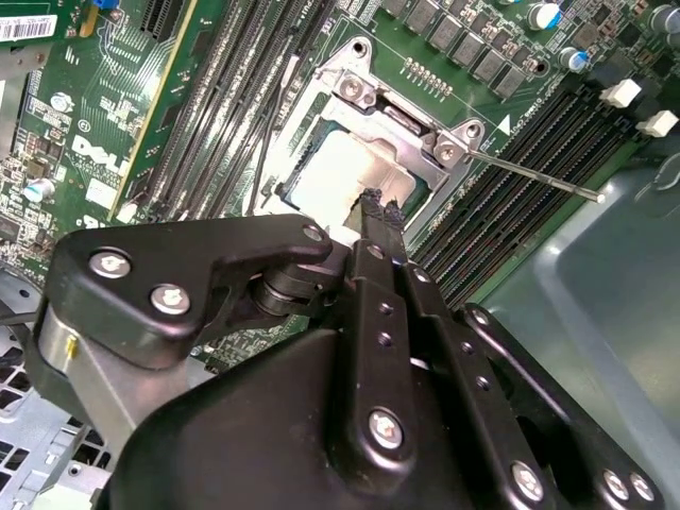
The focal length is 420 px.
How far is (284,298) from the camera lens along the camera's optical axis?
108 millimetres

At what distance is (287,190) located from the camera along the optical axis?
18.3 centimetres

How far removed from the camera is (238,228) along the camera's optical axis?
0.099 m

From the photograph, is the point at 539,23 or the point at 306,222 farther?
the point at 539,23

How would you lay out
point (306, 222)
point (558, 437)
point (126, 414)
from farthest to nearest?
point (306, 222)
point (558, 437)
point (126, 414)

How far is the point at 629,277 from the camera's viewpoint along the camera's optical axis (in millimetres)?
154

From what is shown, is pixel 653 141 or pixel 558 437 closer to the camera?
pixel 558 437

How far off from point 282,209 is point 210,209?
34mm

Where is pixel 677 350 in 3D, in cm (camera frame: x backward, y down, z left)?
(-12.8, 3.0, -10.4)

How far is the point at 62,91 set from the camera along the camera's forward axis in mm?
171

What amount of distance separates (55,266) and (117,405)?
25 mm

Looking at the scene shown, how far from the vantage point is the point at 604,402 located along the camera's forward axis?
138 millimetres

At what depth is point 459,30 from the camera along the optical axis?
15.1 centimetres

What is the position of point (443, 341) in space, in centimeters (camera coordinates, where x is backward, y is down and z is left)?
(-9.3, 2.0, -2.3)

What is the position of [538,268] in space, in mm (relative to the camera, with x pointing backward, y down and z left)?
(-196, 7, -93)

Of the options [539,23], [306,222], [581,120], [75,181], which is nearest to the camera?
[306,222]

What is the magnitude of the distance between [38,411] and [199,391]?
0.241 metres

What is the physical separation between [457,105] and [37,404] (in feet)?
0.903

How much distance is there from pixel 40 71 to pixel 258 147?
91 millimetres

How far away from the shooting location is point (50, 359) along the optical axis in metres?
0.075

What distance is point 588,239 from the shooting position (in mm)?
181

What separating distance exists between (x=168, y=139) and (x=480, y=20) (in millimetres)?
129

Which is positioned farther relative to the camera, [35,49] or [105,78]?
[105,78]
